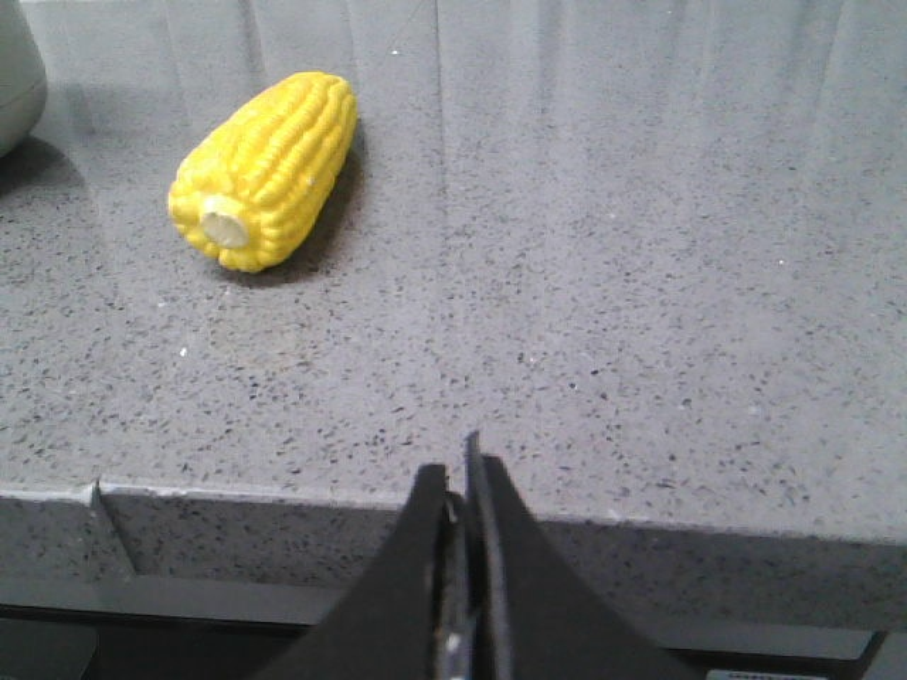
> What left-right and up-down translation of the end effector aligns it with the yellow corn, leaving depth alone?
Left 2.9 in, then up 1.1 in
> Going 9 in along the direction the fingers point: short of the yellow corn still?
No
